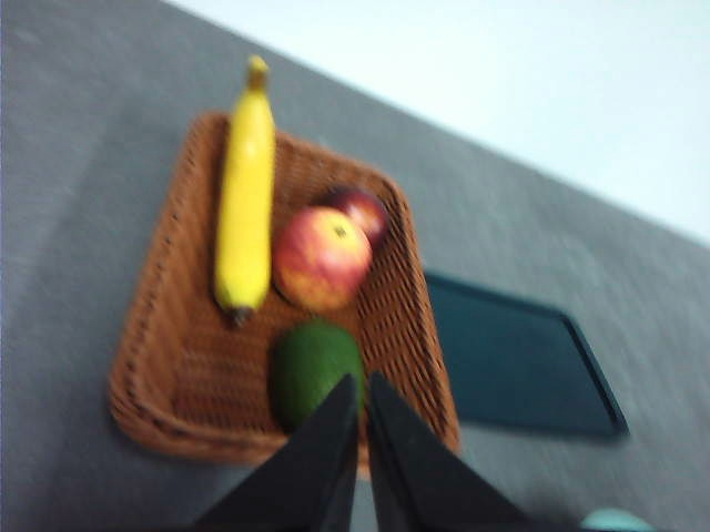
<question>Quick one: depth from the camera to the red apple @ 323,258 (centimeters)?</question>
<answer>35 cm</answer>
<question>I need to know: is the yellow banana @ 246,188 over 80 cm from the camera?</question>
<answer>no</answer>
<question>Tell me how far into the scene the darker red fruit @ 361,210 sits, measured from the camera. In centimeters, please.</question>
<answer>40 cm</answer>
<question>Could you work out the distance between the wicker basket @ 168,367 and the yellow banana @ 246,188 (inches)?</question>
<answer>5 in</answer>
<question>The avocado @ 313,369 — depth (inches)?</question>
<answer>12 in</answer>
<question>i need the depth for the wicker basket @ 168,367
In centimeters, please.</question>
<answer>29 cm</answer>
